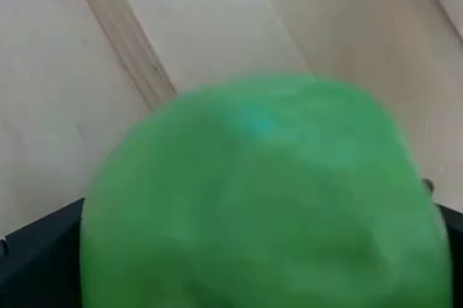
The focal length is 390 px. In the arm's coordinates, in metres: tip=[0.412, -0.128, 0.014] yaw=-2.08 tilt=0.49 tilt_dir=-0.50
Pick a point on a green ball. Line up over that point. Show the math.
Green ball: pixel (266, 253)
Where the gripper would land: (256, 209)
Error right in the picture: about -0.002 m
Error up in the picture: about -0.005 m
Picture right, in the arm's axes = (cos(yaw), sin(yaw)) = (cos(-2.08), sin(-2.08)) = (-0.487, -0.873)
Picture up, in the arm's axes = (-sin(yaw), cos(yaw)) = (0.873, -0.487)
Move = error right * picture right + error up * picture up = -0.002 * (-0.487, -0.873) + (-0.005) * (0.873, -0.487) = (-0.003, 0.004) m
Target = tip + move = (0.412, -0.128) + (-0.003, 0.004) = (0.409, -0.124) m
Length of the move = sqrt((-0.003)^2 + 0.004^2) = 0.005 m
Lined up to begin with (within 0.02 m)? 0.005 < 0.02, so yes
